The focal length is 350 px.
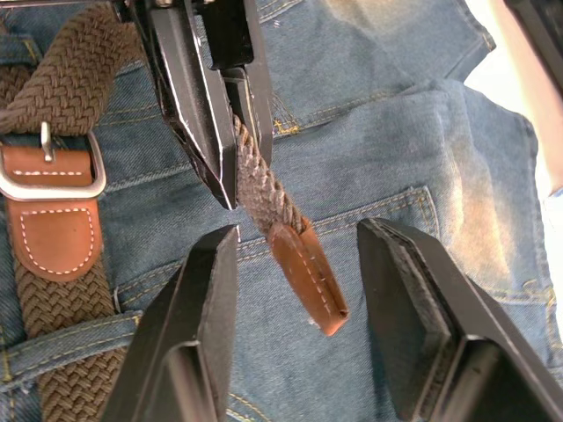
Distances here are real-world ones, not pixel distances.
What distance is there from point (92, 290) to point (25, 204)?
4.4 centimetres

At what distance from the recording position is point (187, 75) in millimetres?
99

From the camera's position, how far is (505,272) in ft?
1.01

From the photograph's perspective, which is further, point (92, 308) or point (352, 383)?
point (352, 383)

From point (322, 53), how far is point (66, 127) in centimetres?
19.1

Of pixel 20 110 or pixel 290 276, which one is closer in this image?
pixel 290 276

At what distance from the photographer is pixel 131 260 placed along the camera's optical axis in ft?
0.53

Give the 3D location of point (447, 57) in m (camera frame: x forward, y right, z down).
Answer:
(0.351, 0.169, -0.154)

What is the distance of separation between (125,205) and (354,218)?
5.37 inches

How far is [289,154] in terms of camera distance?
221 mm

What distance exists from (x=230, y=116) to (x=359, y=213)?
135mm

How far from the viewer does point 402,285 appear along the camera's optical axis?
68 mm

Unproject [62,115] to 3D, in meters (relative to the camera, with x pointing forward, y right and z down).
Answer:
(0.148, -0.095, -0.040)

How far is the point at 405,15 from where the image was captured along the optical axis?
340 millimetres

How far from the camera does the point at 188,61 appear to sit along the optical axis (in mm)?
98

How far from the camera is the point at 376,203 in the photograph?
22.8cm

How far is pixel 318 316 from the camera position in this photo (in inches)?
4.00

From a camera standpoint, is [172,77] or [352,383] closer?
[172,77]

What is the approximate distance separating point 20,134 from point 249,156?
0.337ft

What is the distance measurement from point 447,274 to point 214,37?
0.10 metres

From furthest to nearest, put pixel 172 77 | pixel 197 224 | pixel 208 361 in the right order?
pixel 197 224, pixel 172 77, pixel 208 361

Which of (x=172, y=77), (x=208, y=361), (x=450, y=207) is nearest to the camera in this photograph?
(x=208, y=361)

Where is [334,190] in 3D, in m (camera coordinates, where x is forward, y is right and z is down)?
(0.227, 0.035, -0.012)
